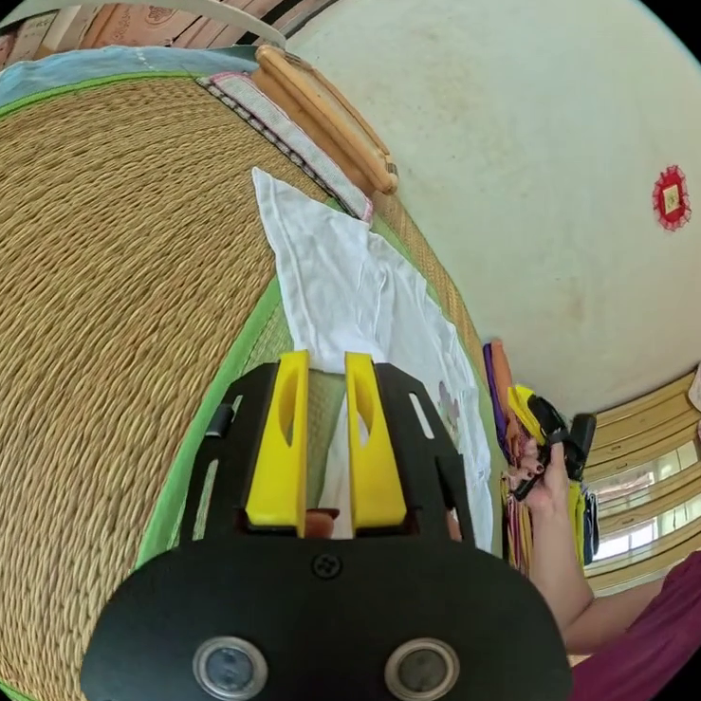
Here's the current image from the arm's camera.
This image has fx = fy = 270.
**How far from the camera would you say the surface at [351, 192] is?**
41.8 cm.

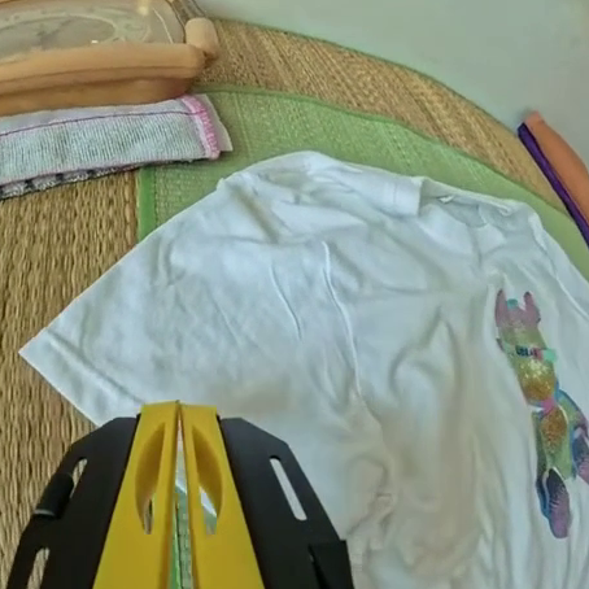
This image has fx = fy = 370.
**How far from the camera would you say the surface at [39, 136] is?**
28.2 cm.

